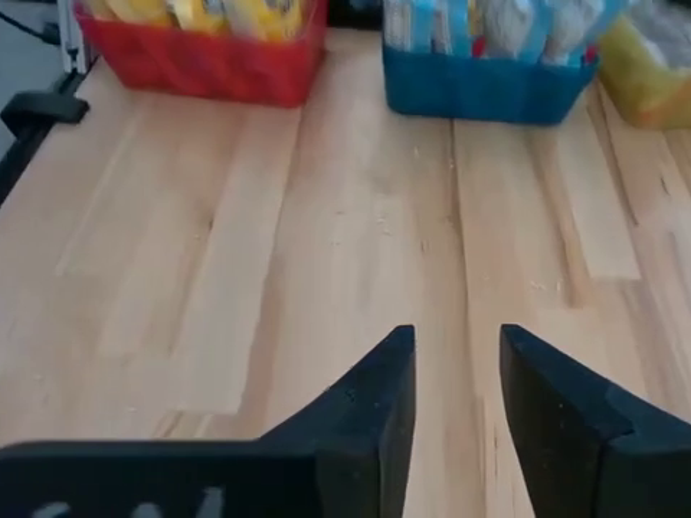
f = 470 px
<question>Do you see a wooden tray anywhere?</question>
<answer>No.</answer>
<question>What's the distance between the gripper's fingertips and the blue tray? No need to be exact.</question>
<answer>34 cm.</answer>
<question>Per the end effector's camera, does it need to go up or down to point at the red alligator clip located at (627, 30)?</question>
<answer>Not in frame.</answer>
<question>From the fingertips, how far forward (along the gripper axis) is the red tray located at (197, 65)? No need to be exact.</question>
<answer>32 cm.</answer>
